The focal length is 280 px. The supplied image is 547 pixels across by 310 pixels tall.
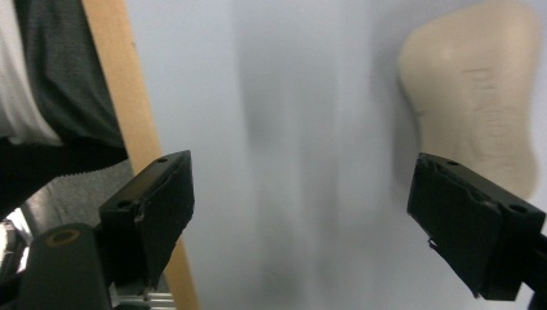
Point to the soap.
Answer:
(475, 97)

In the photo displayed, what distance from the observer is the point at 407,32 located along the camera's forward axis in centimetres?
13.0

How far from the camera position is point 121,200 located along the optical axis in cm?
5.8

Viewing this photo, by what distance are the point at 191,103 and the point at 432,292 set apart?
19.5cm

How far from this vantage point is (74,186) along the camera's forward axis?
2.633 ft

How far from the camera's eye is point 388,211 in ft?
0.54

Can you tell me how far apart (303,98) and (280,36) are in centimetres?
3.2

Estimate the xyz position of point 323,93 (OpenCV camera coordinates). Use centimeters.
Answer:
(2.5, -3.1, 14.2)

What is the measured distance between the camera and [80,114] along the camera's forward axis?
21.8cm

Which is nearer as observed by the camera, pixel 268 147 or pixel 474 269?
pixel 474 269

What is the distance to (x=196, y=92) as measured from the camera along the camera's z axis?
146mm

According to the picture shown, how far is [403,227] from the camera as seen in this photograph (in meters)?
0.17

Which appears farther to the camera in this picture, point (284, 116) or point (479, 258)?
point (284, 116)

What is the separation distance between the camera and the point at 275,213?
0.559ft

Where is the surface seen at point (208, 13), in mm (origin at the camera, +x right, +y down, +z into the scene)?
(-30, -66, 132)

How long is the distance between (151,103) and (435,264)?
19.6cm

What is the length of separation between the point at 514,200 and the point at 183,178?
0.08 meters

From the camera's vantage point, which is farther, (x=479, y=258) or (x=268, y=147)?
(x=268, y=147)
